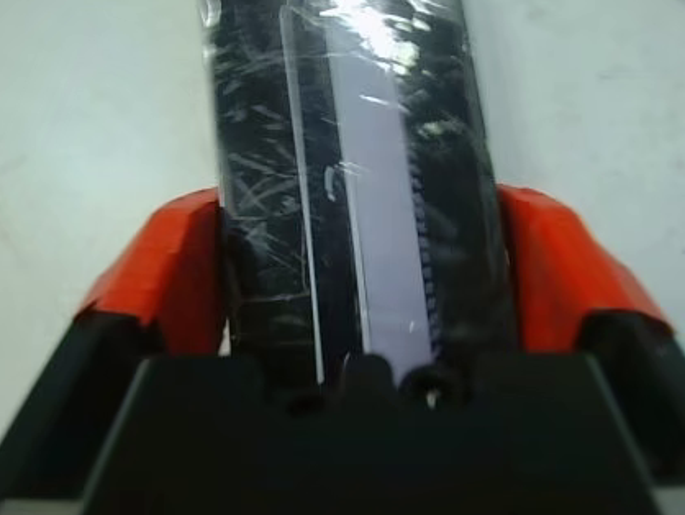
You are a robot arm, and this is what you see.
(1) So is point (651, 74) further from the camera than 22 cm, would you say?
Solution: Nope
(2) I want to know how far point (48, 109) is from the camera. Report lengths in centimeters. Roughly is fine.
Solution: I'd say 14 cm.
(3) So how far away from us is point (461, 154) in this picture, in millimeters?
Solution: Estimated at 101 mm.
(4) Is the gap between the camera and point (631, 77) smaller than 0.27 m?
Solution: Yep
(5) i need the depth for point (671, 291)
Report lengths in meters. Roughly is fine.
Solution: 0.12 m or so.
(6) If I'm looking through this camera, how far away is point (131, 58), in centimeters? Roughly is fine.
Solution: 14 cm or so.
